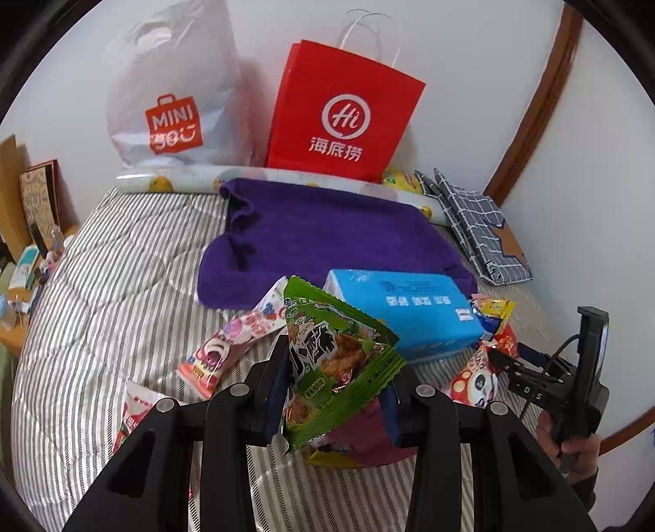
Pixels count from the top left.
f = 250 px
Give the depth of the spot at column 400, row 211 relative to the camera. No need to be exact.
18in.
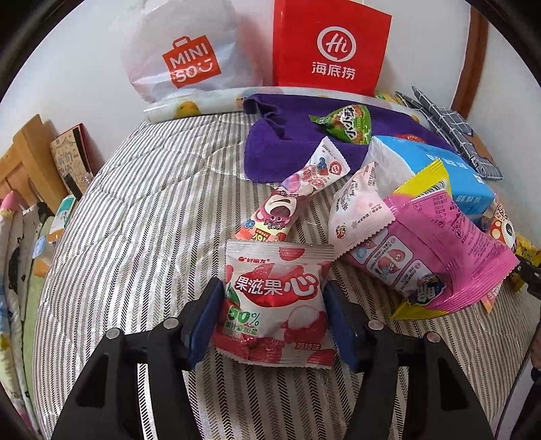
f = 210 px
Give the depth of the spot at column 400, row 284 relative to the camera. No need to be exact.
4in.
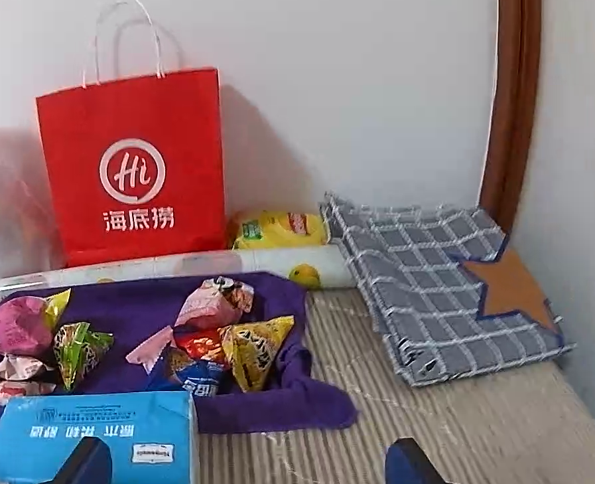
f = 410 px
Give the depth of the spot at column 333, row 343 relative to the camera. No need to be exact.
17in.
